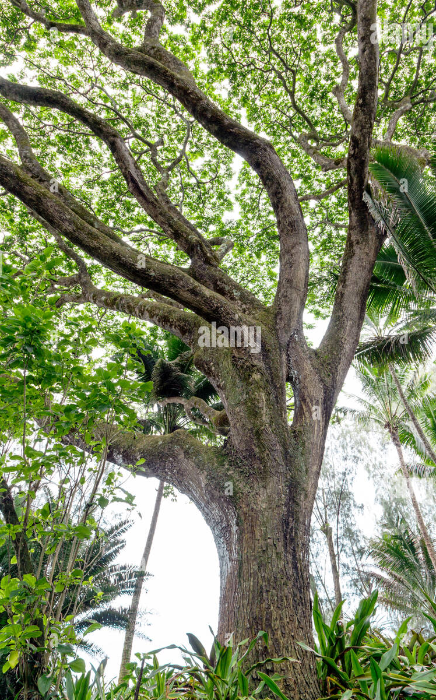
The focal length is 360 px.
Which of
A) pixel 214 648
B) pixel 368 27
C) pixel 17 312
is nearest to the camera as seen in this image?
pixel 17 312

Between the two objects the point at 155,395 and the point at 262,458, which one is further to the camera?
the point at 155,395

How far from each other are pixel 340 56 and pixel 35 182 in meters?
5.18

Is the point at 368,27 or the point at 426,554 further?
the point at 426,554

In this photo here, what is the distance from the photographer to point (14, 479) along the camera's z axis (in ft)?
5.57

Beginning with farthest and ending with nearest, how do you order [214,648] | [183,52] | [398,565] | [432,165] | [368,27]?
[398,565]
[183,52]
[432,165]
[368,27]
[214,648]

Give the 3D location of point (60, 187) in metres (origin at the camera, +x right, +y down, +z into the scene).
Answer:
(-1.65, -1.71, 3.97)

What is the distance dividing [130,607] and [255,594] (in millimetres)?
7920

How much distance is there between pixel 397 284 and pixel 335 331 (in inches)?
113

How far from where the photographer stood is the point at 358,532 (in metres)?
16.9

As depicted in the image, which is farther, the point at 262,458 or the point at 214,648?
the point at 262,458

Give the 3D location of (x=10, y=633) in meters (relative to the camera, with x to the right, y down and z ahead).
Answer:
(-0.72, 0.99, 1.25)

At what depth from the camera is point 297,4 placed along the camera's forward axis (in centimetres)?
614

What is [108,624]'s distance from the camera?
807 cm

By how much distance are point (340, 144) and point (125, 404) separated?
22.2 feet

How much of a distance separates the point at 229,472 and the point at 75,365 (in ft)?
4.77

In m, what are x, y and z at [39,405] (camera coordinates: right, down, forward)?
(-0.94, 0.30, 1.96)

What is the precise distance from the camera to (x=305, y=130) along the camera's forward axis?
6.87m

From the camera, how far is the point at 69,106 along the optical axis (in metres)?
4.02

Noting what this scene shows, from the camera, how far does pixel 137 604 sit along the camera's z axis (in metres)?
7.80

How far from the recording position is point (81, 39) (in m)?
6.53

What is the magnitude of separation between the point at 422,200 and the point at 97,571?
362 inches

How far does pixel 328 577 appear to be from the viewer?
16.0 meters
